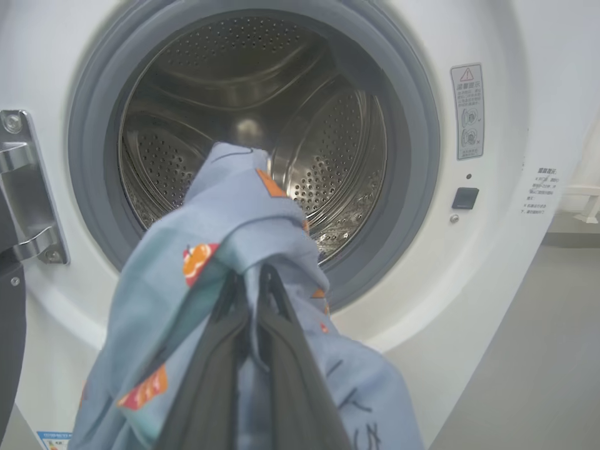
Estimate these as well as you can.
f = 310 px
camera proximity the spot at column 69, row 153 vs the spot at column 72, row 406:
The spot at column 69, row 153
direct distance the spot at column 525, row 109–the spot at column 69, row 153:
0.38 m
the spot at column 496, row 227 depth beyond the spot at column 82, row 103:
0.11 m
